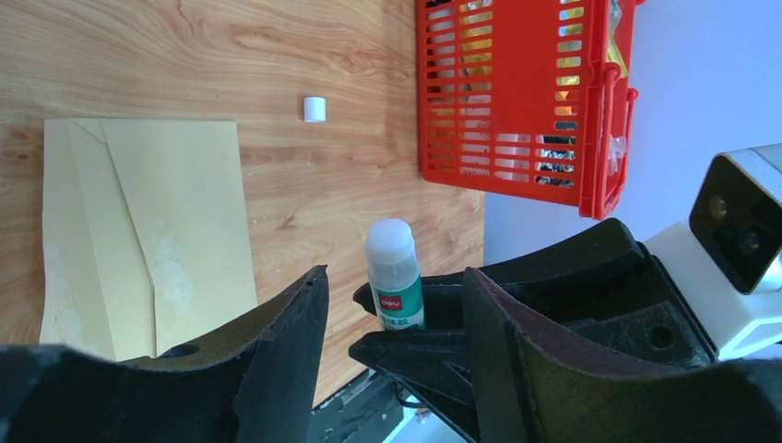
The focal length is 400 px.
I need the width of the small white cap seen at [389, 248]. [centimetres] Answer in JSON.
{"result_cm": 1.6}
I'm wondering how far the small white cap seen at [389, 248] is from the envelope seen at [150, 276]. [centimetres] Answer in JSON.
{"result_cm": 21.6}
